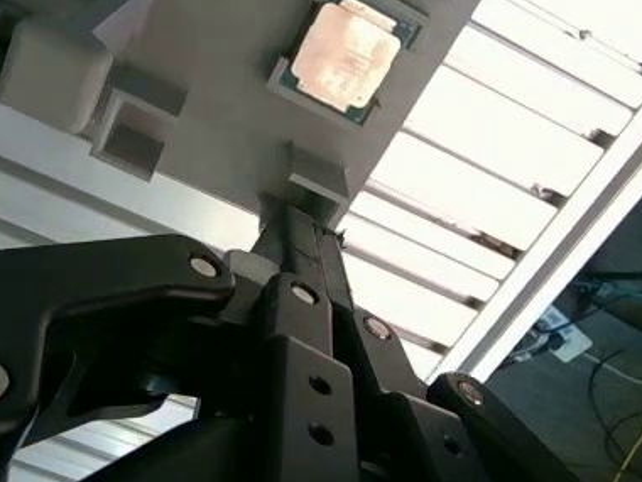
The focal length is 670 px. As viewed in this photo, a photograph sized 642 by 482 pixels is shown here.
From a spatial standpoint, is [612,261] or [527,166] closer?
[527,166]

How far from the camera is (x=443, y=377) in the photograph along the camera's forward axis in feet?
0.402

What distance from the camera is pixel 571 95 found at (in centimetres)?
36.9

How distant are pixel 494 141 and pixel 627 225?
1.110m

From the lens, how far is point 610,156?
38.5 cm

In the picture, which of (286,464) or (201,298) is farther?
(201,298)

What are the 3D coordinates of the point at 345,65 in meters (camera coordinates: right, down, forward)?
(0.011, -0.085, 0.332)

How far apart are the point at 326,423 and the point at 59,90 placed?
0.163m

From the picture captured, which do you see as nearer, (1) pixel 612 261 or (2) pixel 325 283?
(2) pixel 325 283

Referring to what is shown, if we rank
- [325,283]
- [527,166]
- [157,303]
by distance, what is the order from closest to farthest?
[157,303] < [325,283] < [527,166]

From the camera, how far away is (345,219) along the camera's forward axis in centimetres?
39.6

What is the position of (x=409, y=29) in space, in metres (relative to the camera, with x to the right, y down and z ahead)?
(0.041, -0.100, 0.329)

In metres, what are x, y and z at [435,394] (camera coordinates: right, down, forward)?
(0.020, 0.028, 0.121)

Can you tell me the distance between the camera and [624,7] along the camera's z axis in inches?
13.76

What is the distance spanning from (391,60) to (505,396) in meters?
1.374

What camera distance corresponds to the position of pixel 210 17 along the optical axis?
0.332 meters

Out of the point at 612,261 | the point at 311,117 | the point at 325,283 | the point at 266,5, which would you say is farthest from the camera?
the point at 612,261

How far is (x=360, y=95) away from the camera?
1.115 feet

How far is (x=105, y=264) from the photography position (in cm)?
9.8

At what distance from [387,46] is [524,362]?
130.7cm

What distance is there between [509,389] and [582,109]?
1.287 metres

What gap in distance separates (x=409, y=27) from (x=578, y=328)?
1.271 meters

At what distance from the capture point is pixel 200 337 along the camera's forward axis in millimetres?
106
